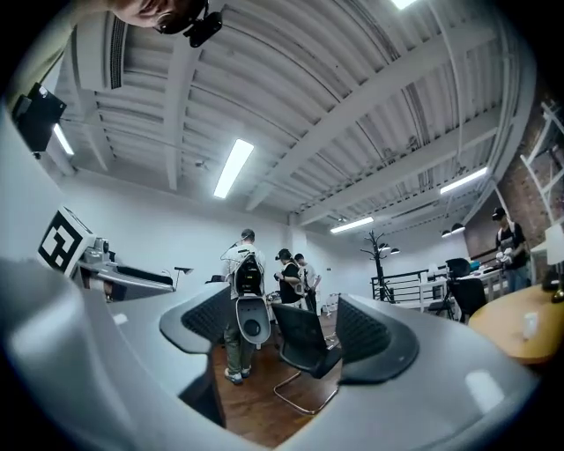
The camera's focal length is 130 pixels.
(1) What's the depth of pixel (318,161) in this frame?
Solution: 2.06 m
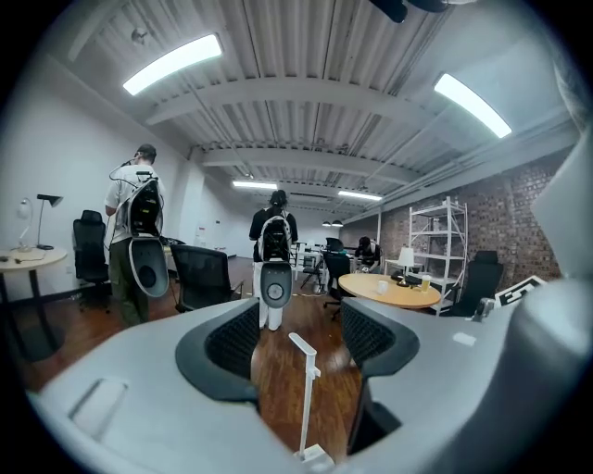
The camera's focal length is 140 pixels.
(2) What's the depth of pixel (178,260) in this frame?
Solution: 0.86 m
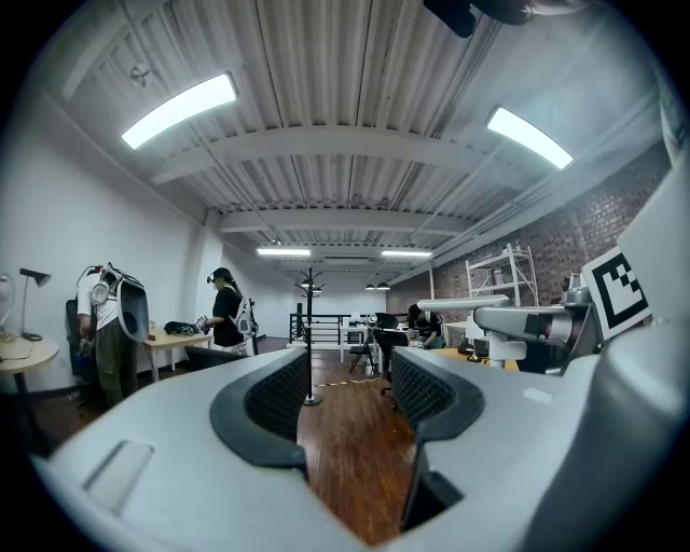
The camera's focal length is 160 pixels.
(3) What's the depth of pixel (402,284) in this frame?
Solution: 5.31 m
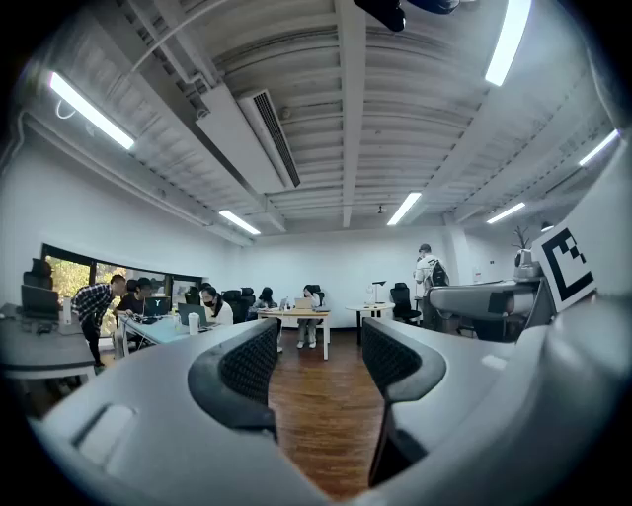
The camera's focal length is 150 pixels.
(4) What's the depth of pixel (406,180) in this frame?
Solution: 2.33 m
